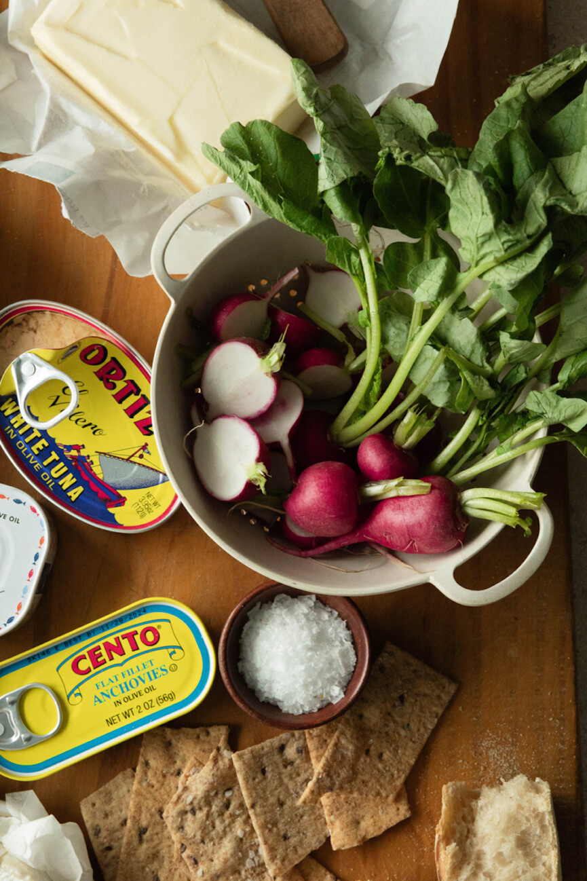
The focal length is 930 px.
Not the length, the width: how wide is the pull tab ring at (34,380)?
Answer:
2.4 cm.
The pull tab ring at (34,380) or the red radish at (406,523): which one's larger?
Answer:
The red radish.
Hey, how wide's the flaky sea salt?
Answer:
5.1 cm.
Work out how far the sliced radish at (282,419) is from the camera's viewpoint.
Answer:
38.7 cm.
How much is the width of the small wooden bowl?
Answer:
6.7 cm.
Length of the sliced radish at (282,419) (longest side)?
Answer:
4.1 cm.
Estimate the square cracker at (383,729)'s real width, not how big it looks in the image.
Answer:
3.8 cm.
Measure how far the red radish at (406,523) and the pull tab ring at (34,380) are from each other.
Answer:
18.2 cm.
